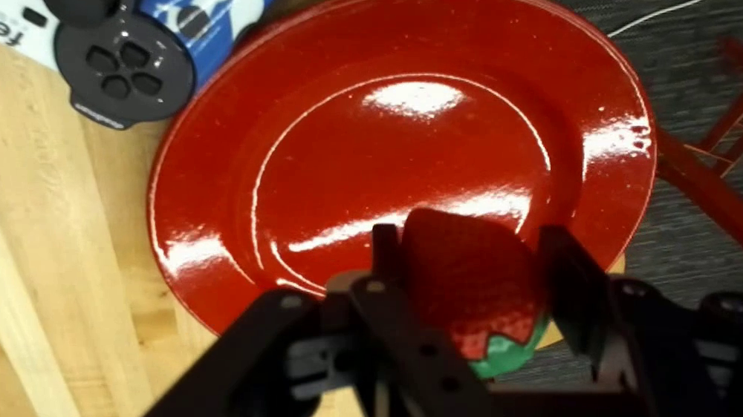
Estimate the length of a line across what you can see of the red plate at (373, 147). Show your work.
Real size ≈ 22.9 cm
Opposite edges: (150, 185), (647, 102)
Size in the image = √((647 - 150)² + (185 - 102)²) = 504 px
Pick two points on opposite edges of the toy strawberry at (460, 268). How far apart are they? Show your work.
Real size ≈ 5.2 cm
Opposite edges: (408, 217), (536, 343)
Size in the image = √((536 - 408)² + (343 - 217)²) = 180 px
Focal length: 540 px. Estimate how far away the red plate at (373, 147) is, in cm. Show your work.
Distance from the camera = focal length × real size / size in the image = 540 × 22.9 / 504 = 24.5 cm
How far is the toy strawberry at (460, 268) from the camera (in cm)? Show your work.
Distance from the camera = focal length × real size / size in the image = 540 × 5.2 / 180 = 15.6 cm
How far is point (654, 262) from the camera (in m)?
1.926
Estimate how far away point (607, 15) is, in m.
1.294
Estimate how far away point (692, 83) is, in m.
1.444
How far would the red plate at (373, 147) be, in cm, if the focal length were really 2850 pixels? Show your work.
Distance from the camera = focal length × real size / size in the image = 2850 × 22.9 / 504 = 129.5 cm
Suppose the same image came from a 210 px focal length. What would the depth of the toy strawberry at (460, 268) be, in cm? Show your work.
Distance from the camera = focal length × real size / size in the image = 210 × 5.2 / 180 = 6.1 cm
